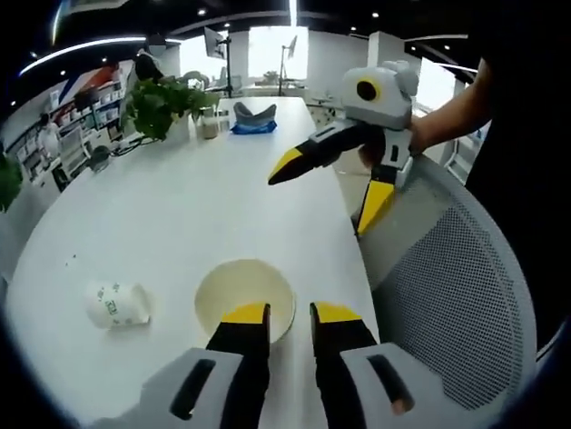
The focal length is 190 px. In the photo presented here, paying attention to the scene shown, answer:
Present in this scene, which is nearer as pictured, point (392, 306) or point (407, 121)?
point (407, 121)

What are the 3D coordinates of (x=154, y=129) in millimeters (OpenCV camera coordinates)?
(-474, -304, 526)

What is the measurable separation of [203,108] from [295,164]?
604 mm

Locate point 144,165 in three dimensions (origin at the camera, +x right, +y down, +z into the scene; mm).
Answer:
(-484, -165, 515)

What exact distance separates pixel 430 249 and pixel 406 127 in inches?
6.78

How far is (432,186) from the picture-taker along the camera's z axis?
0.224m

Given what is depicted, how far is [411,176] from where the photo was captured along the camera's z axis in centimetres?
25.8

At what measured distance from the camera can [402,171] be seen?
5.81 inches

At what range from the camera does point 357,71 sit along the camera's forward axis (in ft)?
0.495

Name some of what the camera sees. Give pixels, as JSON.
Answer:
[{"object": "mesh chair", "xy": [447, 296]}]

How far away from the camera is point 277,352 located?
179mm

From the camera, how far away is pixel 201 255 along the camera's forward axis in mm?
276

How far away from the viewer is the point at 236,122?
27.84 inches

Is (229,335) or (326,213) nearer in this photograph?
(229,335)

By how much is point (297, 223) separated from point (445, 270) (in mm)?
254

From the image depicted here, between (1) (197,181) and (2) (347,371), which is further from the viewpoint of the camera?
(1) (197,181)

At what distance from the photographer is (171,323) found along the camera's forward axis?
0.189 metres

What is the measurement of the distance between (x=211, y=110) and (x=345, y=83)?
24.18 inches
